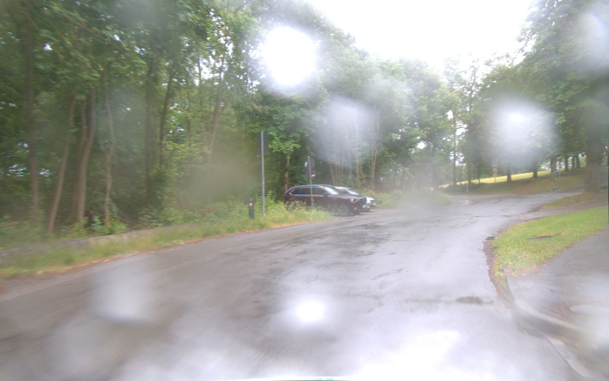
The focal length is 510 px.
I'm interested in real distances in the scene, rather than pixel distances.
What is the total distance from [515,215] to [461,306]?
1626 cm

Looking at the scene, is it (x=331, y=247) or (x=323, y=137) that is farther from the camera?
(x=323, y=137)

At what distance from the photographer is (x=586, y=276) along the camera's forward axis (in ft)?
25.1

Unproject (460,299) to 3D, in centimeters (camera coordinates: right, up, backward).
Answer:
(212, -150, -718)

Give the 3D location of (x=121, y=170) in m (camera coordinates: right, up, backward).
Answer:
(-10.60, 0.93, -28.91)

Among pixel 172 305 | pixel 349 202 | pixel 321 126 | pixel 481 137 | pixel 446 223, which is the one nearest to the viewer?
pixel 172 305

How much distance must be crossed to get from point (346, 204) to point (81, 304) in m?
22.5

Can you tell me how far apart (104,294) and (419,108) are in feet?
153

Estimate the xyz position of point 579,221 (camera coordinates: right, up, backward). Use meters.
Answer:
(7.93, -0.94, -15.02)

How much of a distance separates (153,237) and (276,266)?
16.1ft

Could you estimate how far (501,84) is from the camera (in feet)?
202

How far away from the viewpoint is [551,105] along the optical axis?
24361 millimetres

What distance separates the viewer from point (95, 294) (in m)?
7.16

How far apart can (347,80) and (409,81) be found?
20.9 ft

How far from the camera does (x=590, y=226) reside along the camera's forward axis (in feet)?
43.1

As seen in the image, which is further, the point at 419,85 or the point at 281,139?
the point at 419,85

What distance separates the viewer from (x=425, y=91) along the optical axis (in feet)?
179

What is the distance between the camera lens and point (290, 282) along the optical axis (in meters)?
8.29

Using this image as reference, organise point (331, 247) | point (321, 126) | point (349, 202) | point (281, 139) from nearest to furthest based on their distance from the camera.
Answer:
1. point (331, 247)
2. point (349, 202)
3. point (281, 139)
4. point (321, 126)

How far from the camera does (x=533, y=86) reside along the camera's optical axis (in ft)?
88.2

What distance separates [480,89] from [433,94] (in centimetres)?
1336

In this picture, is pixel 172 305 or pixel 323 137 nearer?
pixel 172 305

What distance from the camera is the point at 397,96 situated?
46.0 m
